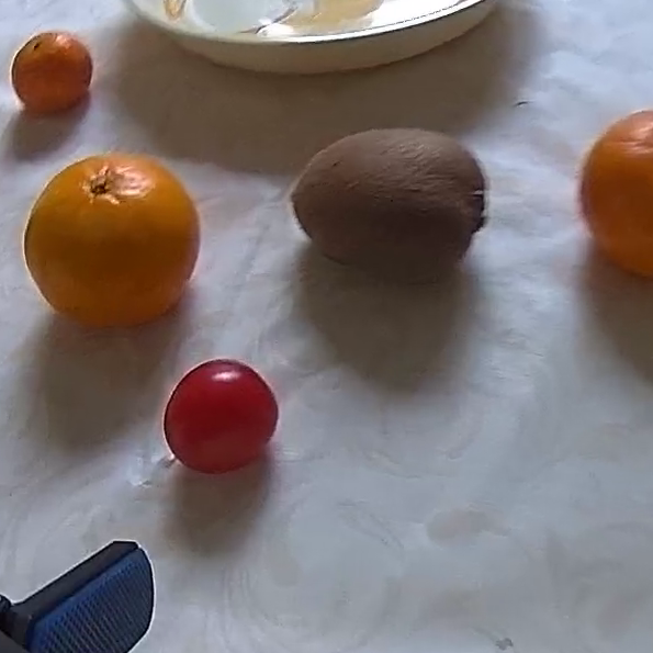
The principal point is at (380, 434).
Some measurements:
Taking the camera as the origin, where is the kiwi? Express it as x, y, z in m along x right, y down, z forward.
(-0.004, -0.045, 0.241)

